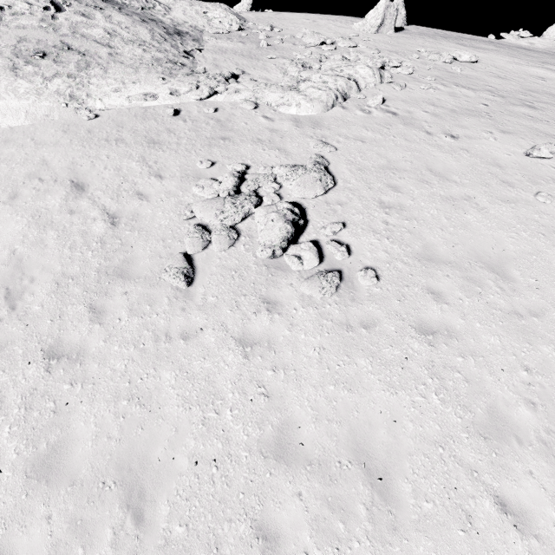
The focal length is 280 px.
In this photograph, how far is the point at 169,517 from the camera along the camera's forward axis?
15.3ft

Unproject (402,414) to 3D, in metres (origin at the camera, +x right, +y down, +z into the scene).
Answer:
(2.50, 2.74, 5.53)

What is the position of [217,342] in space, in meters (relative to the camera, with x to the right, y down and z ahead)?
(-1.37, 1.49, 6.31)

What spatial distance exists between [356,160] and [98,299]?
31.8ft

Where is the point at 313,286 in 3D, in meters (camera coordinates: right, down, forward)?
(0.91, 0.23, 7.00)

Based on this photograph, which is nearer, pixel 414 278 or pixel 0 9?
pixel 414 278

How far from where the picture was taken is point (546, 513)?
4734 millimetres

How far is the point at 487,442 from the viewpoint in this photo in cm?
529

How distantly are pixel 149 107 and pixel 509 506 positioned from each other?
690 inches

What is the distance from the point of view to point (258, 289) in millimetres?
7141

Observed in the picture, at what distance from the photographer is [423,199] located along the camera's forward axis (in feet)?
30.2

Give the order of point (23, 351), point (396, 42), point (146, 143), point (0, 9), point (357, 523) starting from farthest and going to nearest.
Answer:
point (396, 42), point (0, 9), point (146, 143), point (23, 351), point (357, 523)

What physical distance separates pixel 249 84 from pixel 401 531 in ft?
57.6

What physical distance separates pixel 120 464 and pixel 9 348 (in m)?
3.80

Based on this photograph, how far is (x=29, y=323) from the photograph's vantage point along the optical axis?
21.4ft

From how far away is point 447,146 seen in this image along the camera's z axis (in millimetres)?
11227

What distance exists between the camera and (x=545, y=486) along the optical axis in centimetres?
494

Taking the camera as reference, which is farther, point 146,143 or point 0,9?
point 0,9

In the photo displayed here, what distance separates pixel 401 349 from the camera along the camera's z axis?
6277mm

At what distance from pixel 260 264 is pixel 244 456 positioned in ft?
14.5

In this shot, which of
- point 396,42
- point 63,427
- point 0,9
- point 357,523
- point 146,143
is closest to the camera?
point 357,523

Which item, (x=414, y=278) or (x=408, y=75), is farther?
(x=408, y=75)

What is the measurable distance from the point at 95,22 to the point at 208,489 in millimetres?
22164
